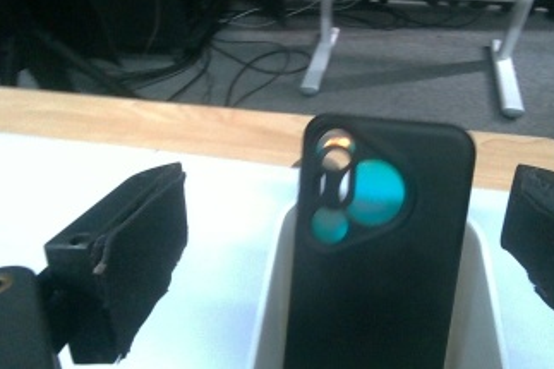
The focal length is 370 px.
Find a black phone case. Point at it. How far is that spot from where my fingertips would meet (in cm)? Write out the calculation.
Where the fingertips would meet: at (335, 183), depth: about 11.2 cm
Black phone case: at (374, 272), depth: about 17.2 cm
Forward = object depth - fingertip depth = 17.2 - 11.2 = 6.0 cm
Right of the fingertips: about 2.3 cm
Down from the fingertips: about 4.4 cm
Straight-line distance = sqrt(forward^2 + right^2 + down^2) = sqrt(6.0^2 + 2.3^2 + 4.4^2) = 7.8 cm
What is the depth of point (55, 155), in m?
0.357
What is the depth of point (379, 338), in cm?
17.4
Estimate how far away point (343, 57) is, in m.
1.641
